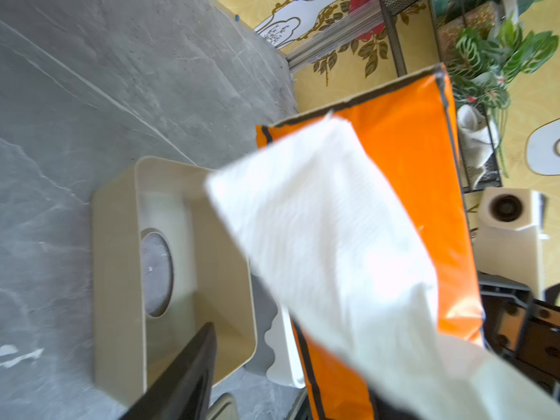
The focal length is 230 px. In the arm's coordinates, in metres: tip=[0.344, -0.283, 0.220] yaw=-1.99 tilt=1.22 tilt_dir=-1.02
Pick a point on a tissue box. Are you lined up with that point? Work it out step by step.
Tissue box: at (154, 198)
Spot straight below the gripper: (77, 324)
Gap right in the picture ≈ 0.036 m
Gap up in the picture ≈ 0.125 m
Picture right, in the arm's axes = (cos(yaw), sin(yaw)) = (cos(-1.99), sin(-1.99)) = (-0.407, -0.913)
Picture up, in the arm's axes = (-sin(yaw), cos(yaw)) = (0.913, -0.407)
Move = gap right × picture right + gap up × picture up = 0.036 × (-0.407, -0.913) + 0.125 × (0.913, -0.407) = (0.099, -0.084) m
Goal = tip + move = (0.344, -0.283) + (0.099, -0.084) = (0.443, -0.367) m
Distance to move = √(0.099² + (-0.084)²) = 0.130 m
Lined up (within 0.02 m)? 0.130 ≥ 0.02, so no
